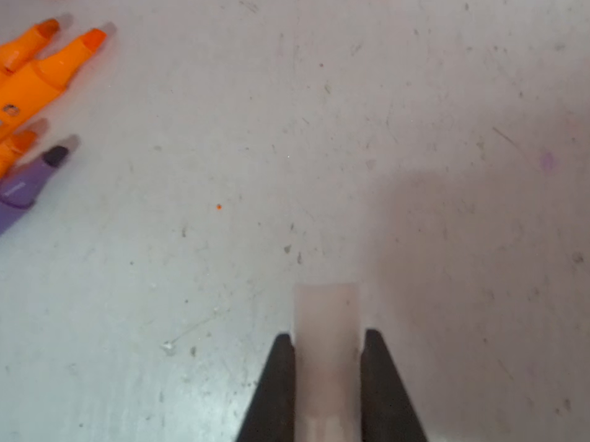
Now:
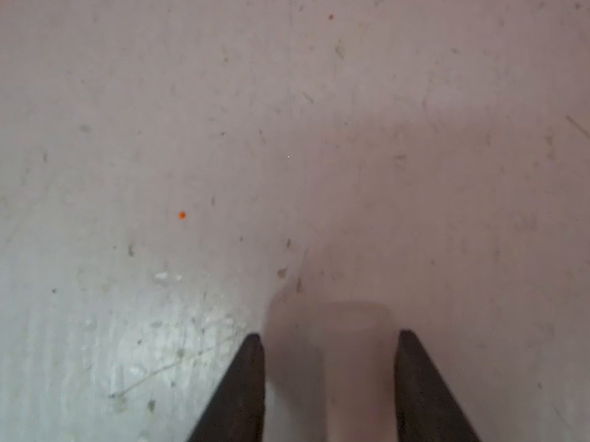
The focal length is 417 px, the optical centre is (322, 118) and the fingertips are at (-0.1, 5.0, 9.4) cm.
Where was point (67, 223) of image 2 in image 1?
[143, 214]
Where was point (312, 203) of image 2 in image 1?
[308, 197]
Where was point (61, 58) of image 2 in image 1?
[145, 101]
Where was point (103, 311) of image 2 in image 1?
[163, 278]
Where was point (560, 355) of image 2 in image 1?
[500, 315]
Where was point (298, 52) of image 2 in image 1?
[299, 90]
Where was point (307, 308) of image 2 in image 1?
[304, 277]
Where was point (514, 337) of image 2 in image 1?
[462, 300]
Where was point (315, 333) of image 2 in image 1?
[306, 312]
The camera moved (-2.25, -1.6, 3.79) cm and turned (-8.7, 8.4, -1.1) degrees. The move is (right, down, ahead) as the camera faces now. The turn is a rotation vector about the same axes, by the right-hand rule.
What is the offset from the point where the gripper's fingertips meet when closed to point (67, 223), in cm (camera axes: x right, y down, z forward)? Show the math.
Match in image 1: (143, 214)
Lens distortion: small
With the camera's turn undone = (143, 214) rotated by (8.7, -8.4, 1.1) degrees = (69, 150)
Shift in y = 150 - 223 = -73 px
Pixels from centre = 150 - 118 = 32 px
Depth = (focal length * move down - pixels from centre * move ahead) / shift = (417 * (-1.6) - 32 * 3.79) / (-73) = (-667.2 - 121.28) / (-73) = -788.48 / (-73) = 10.8 cm
Right of the camera = (x - centre x) * depth / focal length = (67 - 322) * 10.8 / 417 = -6.6 cm
Down from the camera = (y - centre y) * depth / focal length = (223 - 118) * 10.8 / 417 = 2.7 cm
Offset = (right, down, depth) - fingertips = (-6.6, 2.7, 10.8) - (-0.1, 5.0, 9.4) = (-6.5, -2.3, 1.4) cm
Between the fingers? no
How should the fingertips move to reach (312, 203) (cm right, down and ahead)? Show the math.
Match in image 1: (308, 197)
Lens distortion: small
With the camera's turn undone = (308, 197) rotated by (8.7, -8.4, 1.1) degrees = (246, 133)
Shift in y = 133 - 203 = -70 px
Pixels from centre = 133 - 118 = 15 px
Depth = (focal length * move down - pixels from centre * move ahead) / shift = (417 * (-1.6) - 15 * 3.79) / (-70) = (-667.2 - 56.85) / (-70) = -724.05 / (-70) = 10.3 cm
Right of the camera = (x - centre x) * depth / focal length = (312 - 322) * 10.3 / 417 = -0.2 cm
Down from the camera = (y - centre y) * depth / focal length = (203 - 118) * 10.3 / 417 = 2.1 cm
Offset = (right, down, depth) - fingertips = (-0.2, 2.1, 10.3) - (-0.1, 5.0, 9.4) = (-0.1, -2.9, 0.9) cm
Between the fingers? no
